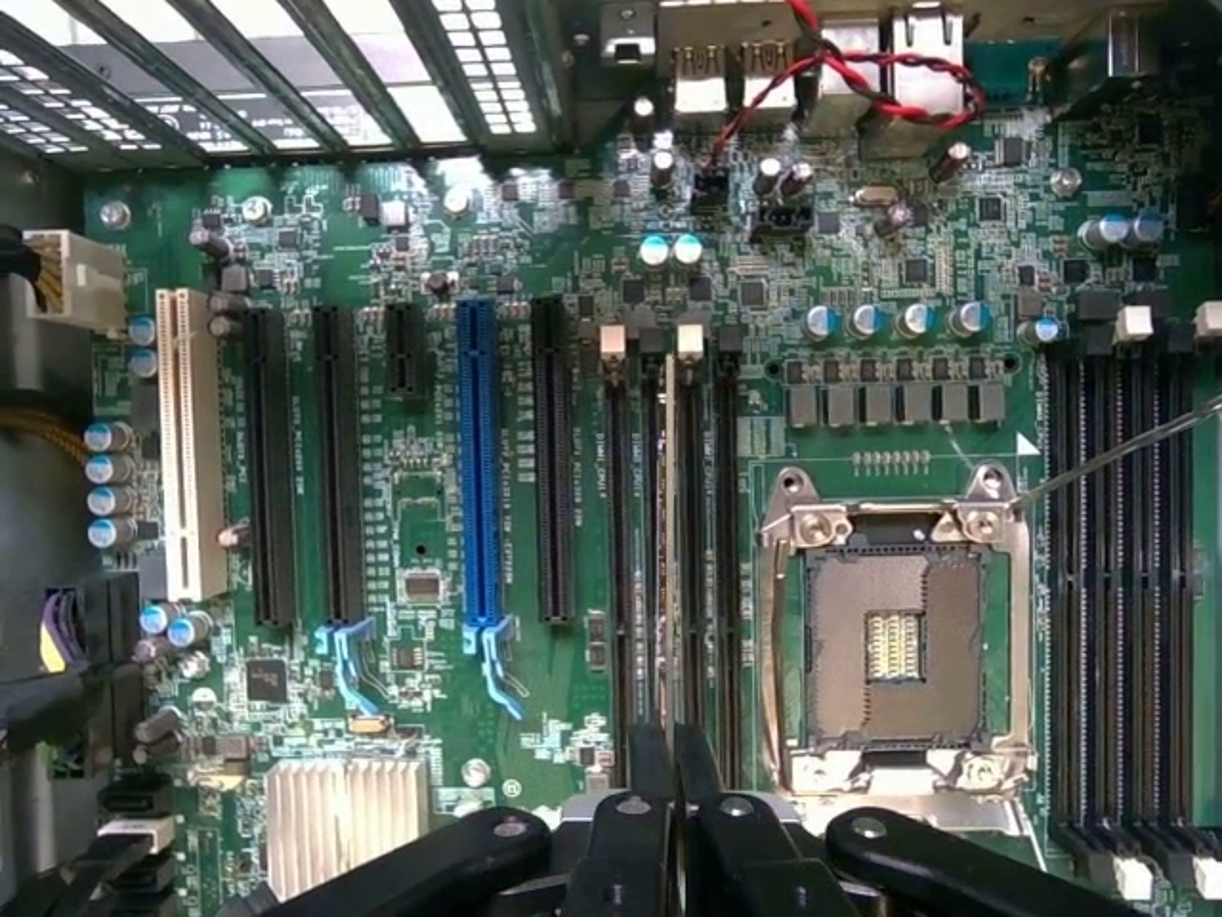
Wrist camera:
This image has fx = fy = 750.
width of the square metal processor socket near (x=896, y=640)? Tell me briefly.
Probably around 0.049 m.
